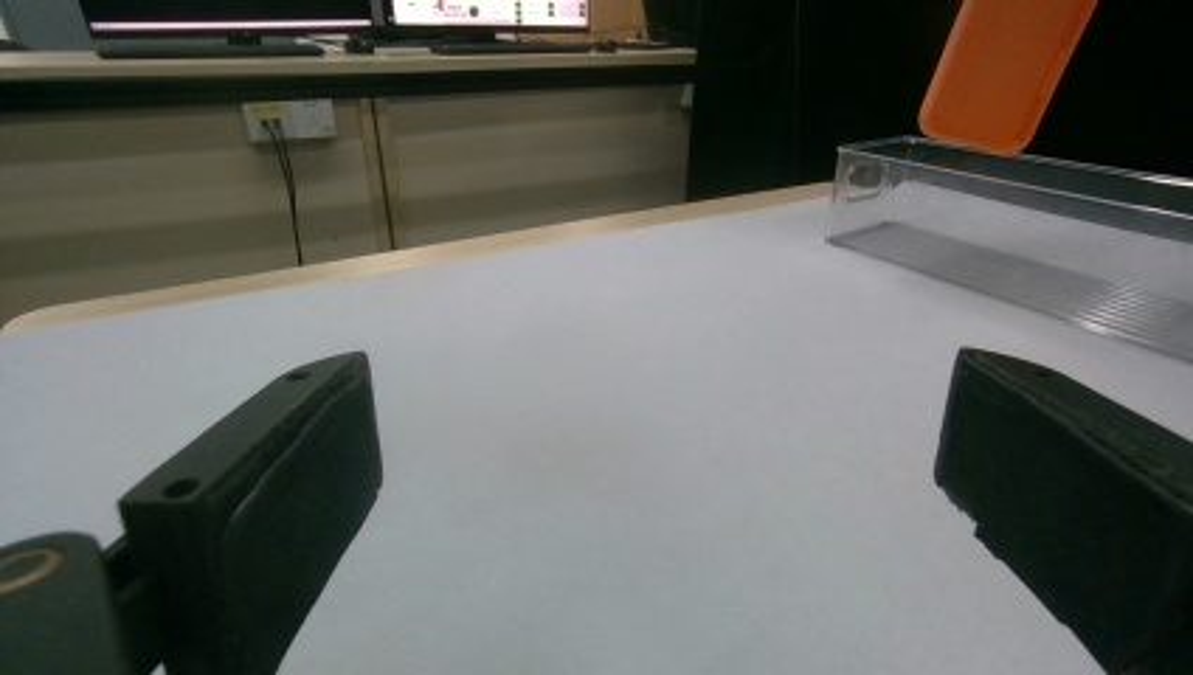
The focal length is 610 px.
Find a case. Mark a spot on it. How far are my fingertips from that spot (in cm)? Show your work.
Where the fingertips would meet: pixel (649, 378), depth ~ 11.4 cm
Case: pixel (1003, 71), depth ~ 39.5 cm
Forward = object depth - fingertip depth = 39.5 - 11.4 = 28.1 cm
Right of the fingertips ~ 25.5 cm
Down from the fingertips ~ -18.1 cm
Straight-line distance = sqrt(forward**2 + right**2 + down**2) = sqrt(28.1**2 + 25.5**2 + (-18.1)**2) = 42.0 cm
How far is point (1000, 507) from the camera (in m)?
0.080
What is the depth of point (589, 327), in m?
0.347
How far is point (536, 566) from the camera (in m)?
0.195
